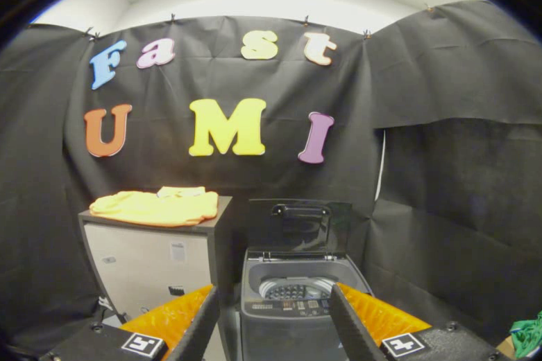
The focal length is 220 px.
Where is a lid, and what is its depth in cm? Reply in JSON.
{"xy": [298, 225], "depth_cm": 73.2}
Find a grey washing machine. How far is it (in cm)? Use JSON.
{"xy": [298, 262], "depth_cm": 71.8}
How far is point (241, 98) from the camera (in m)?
0.911
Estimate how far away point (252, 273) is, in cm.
65.9
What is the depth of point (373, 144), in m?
1.009
